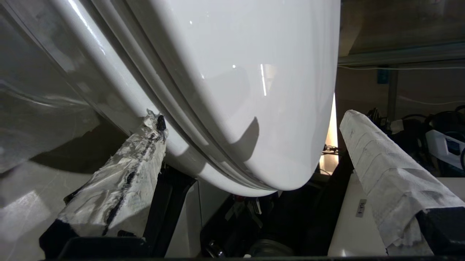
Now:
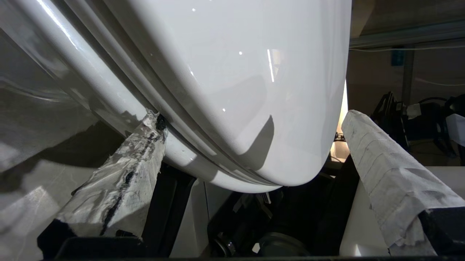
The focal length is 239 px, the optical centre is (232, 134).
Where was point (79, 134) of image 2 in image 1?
[75, 140]
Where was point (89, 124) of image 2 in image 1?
[86, 131]
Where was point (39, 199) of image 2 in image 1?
[30, 204]
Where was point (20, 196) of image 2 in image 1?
[12, 200]
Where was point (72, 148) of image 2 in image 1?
[68, 153]
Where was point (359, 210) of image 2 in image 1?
[346, 218]
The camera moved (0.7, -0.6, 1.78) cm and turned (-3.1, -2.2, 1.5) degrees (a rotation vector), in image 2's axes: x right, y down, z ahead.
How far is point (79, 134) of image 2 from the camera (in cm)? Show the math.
Same point in image 1: (75, 140)
Lens distortion: small
Without the rotation = (75, 140) rotated by (3.1, 2.2, -1.5) degrees = (88, 131)
Shift in x = 88 − 79 = 9 px, too small to triangulate
Depth by eye ≈ 48.6 cm
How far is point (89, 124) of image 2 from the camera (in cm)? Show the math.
Same point in image 1: (86, 131)
Lens distortion: small
Without the rotation = (86, 131) rotated by (3.1, 2.2, -1.5) degrees = (98, 122)
Shift in x = 98 − 89 = 9 px, too small to triangulate
Depth by eye ≈ 50.3 cm
